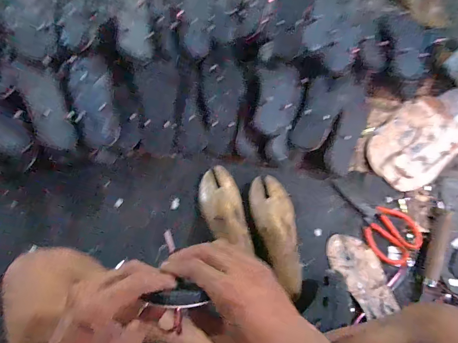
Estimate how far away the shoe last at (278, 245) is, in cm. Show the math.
Opposite edges: (257, 176), (297, 297)
True size: about 24.6 cm
Size in the image = sqrt((297 - 257)^2 + (297 - 176)^2) = 127 px
Focal length: about 300 px
Depth = focal length * true size / size in the image = 300 * 24.6 / 127 = 58.1 cm
